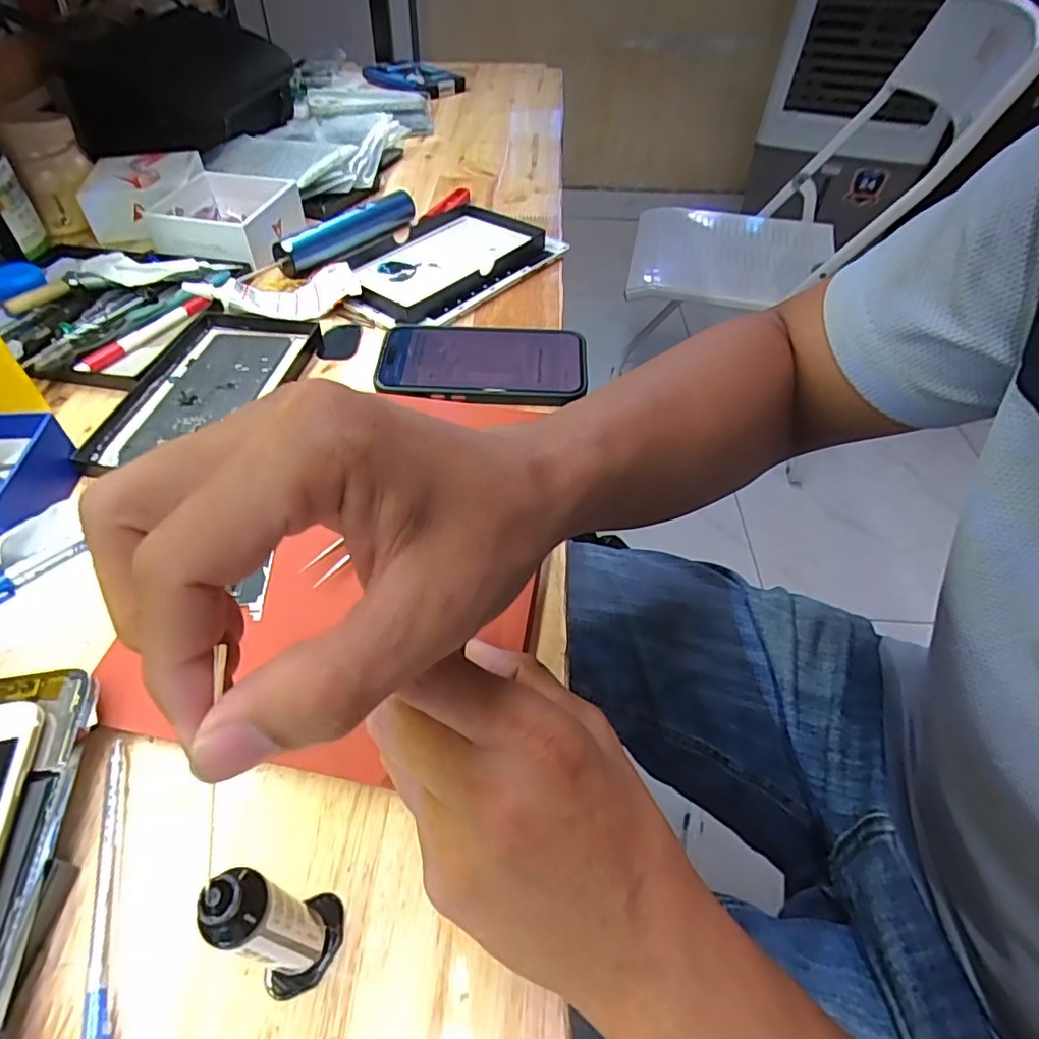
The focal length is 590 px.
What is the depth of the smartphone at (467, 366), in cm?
42.3
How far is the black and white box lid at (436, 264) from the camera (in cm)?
52.7
